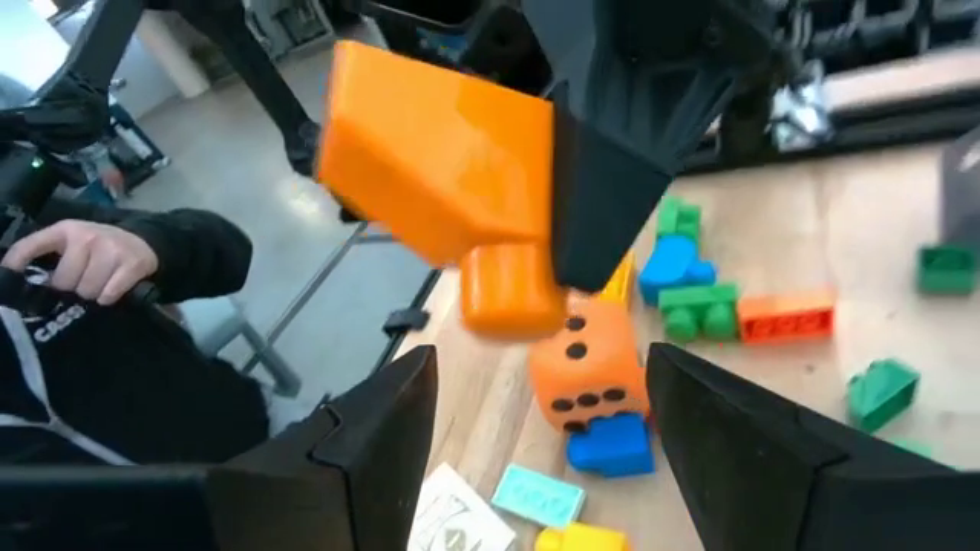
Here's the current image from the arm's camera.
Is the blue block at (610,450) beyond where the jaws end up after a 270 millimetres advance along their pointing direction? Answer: no
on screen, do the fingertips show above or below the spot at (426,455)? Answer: above
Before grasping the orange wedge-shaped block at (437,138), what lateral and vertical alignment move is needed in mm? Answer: left: 22, up: 47
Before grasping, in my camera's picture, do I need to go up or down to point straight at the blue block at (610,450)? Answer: down
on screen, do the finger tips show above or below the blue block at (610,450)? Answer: above
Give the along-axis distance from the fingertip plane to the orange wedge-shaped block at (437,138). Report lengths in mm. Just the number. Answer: 8
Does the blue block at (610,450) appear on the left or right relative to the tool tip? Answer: right
